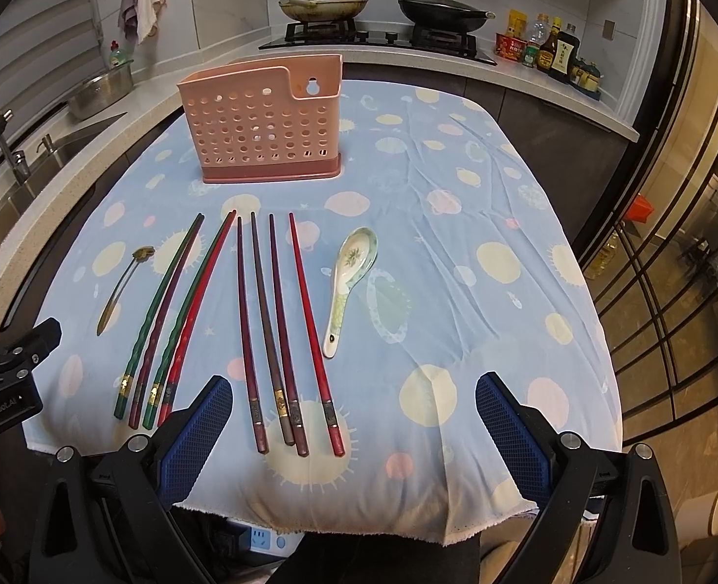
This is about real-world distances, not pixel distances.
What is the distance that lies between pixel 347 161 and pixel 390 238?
0.151 metres

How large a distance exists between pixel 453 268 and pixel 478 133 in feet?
1.103

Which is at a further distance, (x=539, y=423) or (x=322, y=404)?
(x=322, y=404)

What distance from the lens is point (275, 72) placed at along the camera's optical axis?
0.770 ft

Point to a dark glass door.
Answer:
(670, 258)

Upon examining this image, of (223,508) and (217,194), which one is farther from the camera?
(217,194)

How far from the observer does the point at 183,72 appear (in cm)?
61.8

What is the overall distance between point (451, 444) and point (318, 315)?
0.143 m

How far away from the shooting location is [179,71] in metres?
0.638

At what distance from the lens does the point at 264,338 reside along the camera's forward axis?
0.230 m

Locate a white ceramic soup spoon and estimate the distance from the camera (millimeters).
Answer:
(347, 284), 260 millimeters

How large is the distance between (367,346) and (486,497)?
0.487 ft

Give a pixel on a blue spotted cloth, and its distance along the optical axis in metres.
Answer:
[476, 209], 0.329 metres

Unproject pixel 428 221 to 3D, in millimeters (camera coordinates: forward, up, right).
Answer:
(310, 75, 73)

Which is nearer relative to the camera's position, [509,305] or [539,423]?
[539,423]

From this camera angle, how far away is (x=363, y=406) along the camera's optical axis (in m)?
0.203

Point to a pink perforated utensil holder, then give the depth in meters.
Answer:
(265, 127), 0.289 meters

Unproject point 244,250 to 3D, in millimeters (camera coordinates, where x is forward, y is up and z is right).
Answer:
(281, 41, -112)

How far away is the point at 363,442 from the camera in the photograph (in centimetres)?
18.7

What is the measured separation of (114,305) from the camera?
0.239 metres

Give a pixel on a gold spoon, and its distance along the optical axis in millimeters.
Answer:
(107, 316), 231 millimeters

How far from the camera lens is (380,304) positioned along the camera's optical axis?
0.252 m
